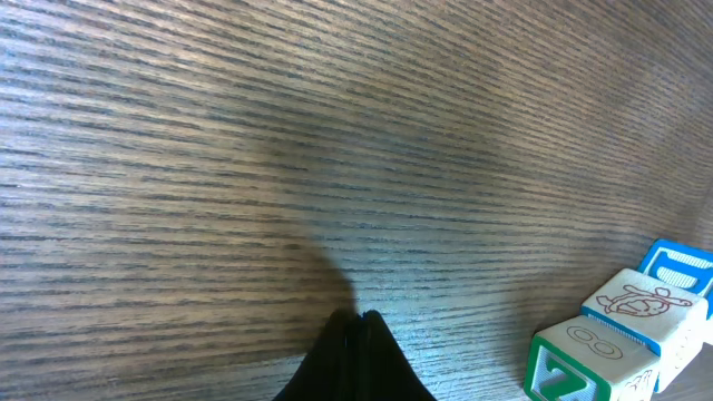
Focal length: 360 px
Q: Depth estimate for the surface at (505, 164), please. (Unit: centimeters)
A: 11.1 cm.
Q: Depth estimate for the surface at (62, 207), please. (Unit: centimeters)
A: 6.4 cm.
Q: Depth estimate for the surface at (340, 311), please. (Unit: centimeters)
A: 9.8 cm.
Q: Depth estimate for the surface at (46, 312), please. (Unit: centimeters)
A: 6.7 cm.
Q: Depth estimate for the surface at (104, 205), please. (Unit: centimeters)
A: 6.7 cm.
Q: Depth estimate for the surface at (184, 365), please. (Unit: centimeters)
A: 8.2 cm.
